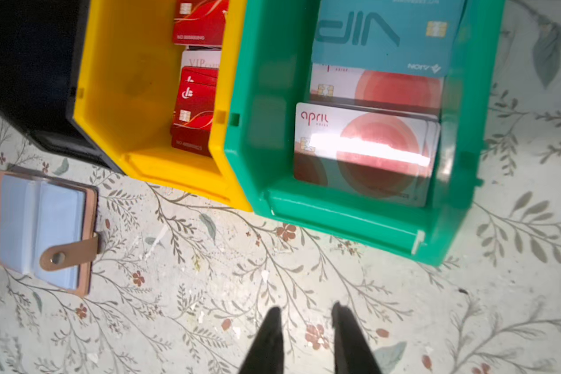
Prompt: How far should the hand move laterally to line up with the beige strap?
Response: 22.7cm left

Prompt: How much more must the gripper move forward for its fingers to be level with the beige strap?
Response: 13.7cm

